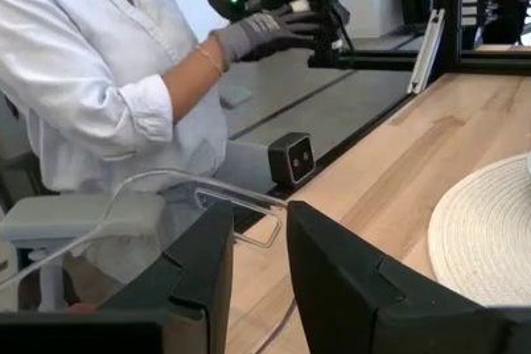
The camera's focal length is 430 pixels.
Is the round woven placemat near (515, 256) left or right of the gripper, and by how much (cm)? Reply in plain English. Laterally, the round woven placemat near (515, 256) lies away from the gripper tips by 20.8 centimeters right.
From the fingertips, how far forward (along the gripper axis) is the round woven placemat near (515, 256) (cm)? Reply in plain English. Counting only the direction the gripper points, the round woven placemat near (515, 256) is ahead of the jaw tips by 18.2 centimeters.
In this wrist-cam shot, should you move up or down to point straight at the round woven placemat near (515, 256)? Reply in plain English. To aim directly at the round woven placemat near (515, 256), the end effector must shift, in its own camera frame, down.
